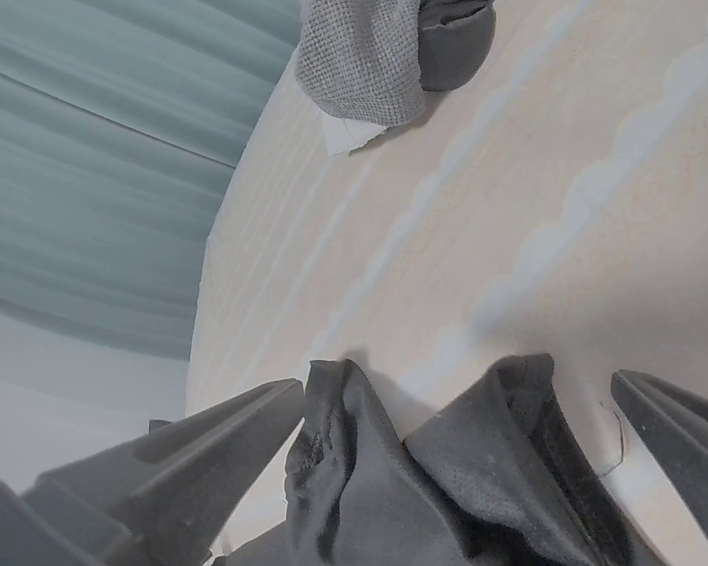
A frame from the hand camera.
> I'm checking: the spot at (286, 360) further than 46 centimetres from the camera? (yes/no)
No.
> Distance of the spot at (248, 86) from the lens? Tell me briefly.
Around 125.8 centimetres.
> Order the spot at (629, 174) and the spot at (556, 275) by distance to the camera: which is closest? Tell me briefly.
The spot at (629, 174) is closer to the camera.
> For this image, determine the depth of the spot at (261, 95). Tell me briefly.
Its depth is about 129.7 centimetres.
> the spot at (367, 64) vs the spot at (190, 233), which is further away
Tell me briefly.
It would be the spot at (190, 233).
